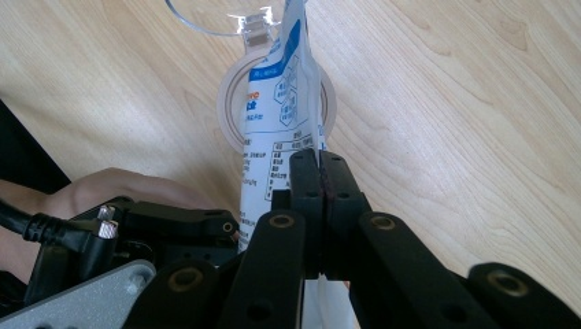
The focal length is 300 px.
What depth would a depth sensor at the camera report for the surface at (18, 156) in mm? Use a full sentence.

The range from the camera to the surface at (18, 156) is 288 millimeters.

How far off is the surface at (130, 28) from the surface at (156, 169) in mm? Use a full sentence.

In the real scene, the surface at (156, 169) and the surface at (130, 28) are separated by 138 millimeters, point to point.

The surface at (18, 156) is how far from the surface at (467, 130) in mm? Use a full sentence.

A straight line from the surface at (467, 130) to the surface at (18, 156) would be 441 millimeters long.

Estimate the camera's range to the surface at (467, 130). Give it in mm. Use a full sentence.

Judging by eye, the surface at (467, 130) is 292 millimeters from the camera.

